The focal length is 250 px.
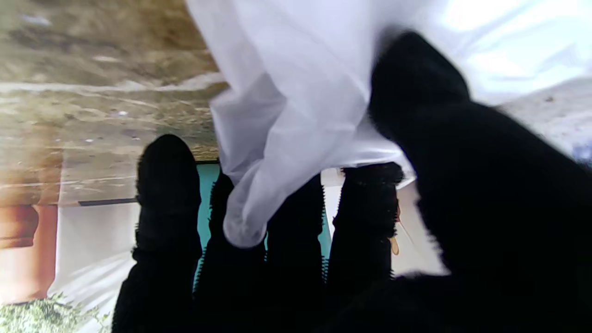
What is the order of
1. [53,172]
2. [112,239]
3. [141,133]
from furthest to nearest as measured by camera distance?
[112,239], [53,172], [141,133]

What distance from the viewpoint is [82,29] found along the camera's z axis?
61 millimetres

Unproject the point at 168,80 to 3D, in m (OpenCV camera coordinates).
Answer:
(-0.041, -0.029, 0.087)

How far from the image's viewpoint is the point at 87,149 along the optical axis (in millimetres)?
152

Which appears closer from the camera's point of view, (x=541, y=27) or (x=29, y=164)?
(x=541, y=27)

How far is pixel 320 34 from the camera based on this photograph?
0.060 metres

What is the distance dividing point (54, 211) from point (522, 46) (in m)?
0.614

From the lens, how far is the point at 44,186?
0.846 ft

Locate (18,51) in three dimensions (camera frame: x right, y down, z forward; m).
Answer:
(-0.072, -0.031, 0.066)

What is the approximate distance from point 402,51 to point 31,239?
0.603 metres

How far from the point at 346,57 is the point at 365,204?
0.193 feet

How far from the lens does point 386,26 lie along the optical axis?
0.205ft

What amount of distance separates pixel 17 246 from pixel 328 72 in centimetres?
59.6

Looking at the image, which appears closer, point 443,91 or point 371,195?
point 443,91

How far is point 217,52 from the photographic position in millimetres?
68

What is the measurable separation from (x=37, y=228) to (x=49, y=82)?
50.9 centimetres

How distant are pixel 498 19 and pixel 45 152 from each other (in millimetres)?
219

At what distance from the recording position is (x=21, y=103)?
92mm

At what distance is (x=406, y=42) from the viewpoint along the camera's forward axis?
0.065 metres

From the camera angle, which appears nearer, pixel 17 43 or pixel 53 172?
pixel 17 43

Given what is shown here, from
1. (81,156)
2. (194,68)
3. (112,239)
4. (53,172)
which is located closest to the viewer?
(194,68)

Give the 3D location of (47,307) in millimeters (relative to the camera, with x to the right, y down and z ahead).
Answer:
(-402, 239, 415)

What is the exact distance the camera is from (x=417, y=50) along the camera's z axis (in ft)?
0.210
